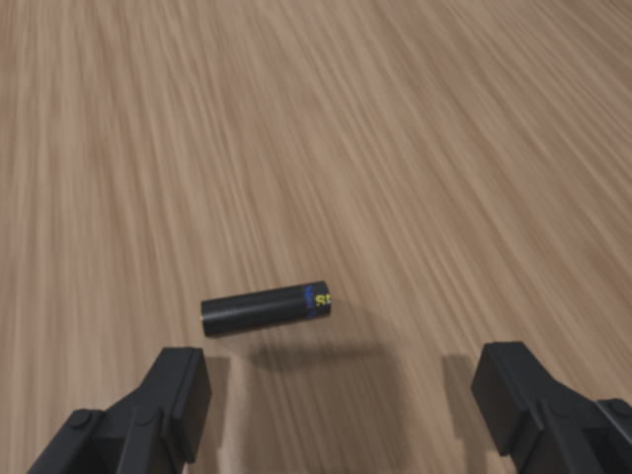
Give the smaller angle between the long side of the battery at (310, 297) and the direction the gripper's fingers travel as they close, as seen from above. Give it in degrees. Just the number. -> 12
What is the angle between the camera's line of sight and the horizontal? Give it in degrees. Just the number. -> 59
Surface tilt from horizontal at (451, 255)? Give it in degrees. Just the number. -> 0
